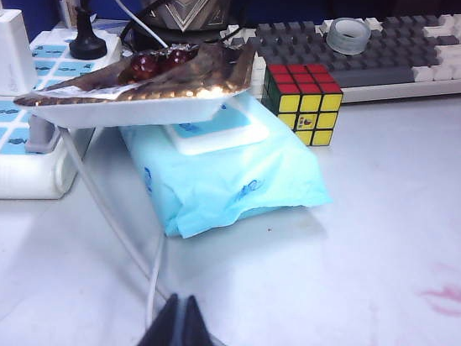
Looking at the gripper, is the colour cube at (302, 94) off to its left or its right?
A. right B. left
A
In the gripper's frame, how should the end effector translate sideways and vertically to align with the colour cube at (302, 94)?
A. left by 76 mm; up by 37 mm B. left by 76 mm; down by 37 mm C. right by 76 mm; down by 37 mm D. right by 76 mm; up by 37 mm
C
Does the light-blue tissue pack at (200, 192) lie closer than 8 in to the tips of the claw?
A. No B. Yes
B
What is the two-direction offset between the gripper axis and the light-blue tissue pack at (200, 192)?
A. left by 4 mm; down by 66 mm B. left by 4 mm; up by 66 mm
A
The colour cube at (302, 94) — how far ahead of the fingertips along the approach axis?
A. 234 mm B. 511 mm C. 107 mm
A
